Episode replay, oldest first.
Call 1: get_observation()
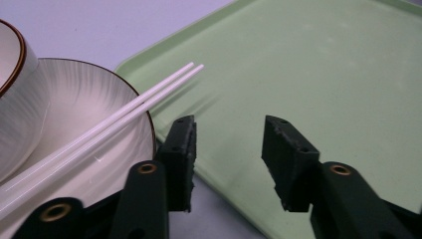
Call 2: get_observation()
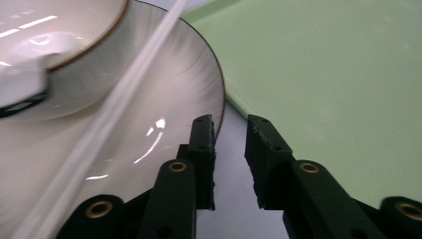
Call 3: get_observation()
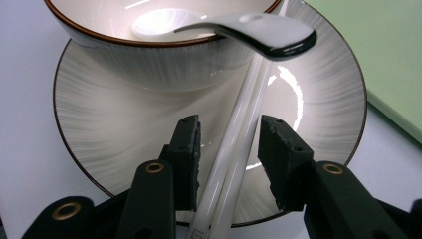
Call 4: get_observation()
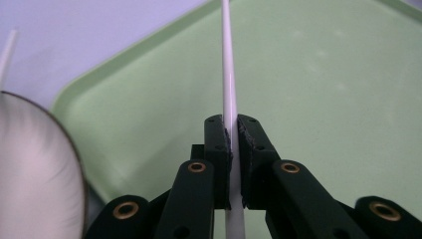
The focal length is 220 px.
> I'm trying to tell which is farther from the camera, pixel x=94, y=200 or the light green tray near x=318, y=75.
the light green tray near x=318, y=75
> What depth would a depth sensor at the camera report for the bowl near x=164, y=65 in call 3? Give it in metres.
0.08 m
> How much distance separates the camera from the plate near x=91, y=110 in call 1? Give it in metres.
0.17 m
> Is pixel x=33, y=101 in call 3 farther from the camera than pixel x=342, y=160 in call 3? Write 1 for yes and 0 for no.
1
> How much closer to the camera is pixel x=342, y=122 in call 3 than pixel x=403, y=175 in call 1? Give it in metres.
0.04 m
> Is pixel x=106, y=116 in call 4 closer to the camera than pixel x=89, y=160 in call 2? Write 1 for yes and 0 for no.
0
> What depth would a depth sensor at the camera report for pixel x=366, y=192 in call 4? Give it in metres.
0.16 m
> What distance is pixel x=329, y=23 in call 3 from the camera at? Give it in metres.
0.15 m
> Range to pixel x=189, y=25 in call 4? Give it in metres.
0.22 m
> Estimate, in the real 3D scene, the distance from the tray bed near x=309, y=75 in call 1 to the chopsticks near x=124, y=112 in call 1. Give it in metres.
0.18 m
